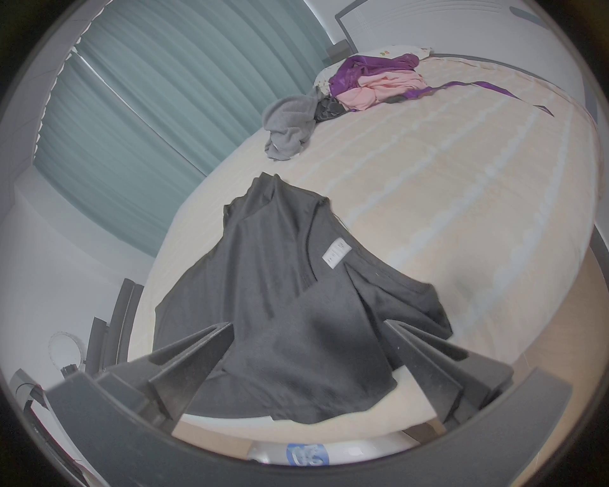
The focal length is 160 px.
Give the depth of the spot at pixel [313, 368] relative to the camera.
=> 12.0 centimeters
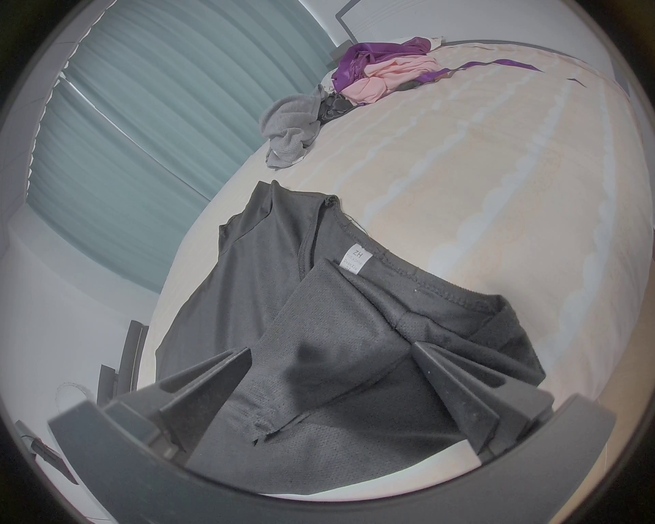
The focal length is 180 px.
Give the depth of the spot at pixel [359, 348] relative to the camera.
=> 9.6 centimeters
